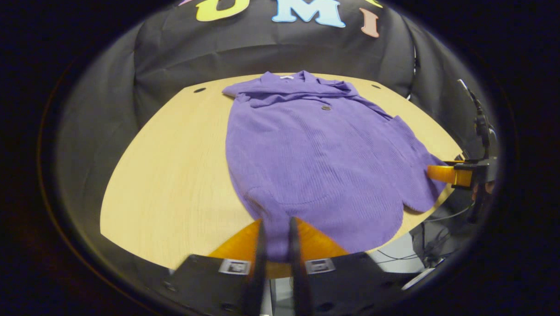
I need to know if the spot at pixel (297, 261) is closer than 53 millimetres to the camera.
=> no
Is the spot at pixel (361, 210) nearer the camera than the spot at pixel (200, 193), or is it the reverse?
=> The nearer one is the spot at pixel (361, 210).
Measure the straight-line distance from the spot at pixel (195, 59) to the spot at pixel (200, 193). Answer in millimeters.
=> Approximately 868 millimetres.
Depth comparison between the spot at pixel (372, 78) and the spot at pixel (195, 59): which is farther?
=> The spot at pixel (372, 78) is further away.
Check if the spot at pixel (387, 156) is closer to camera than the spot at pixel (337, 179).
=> no
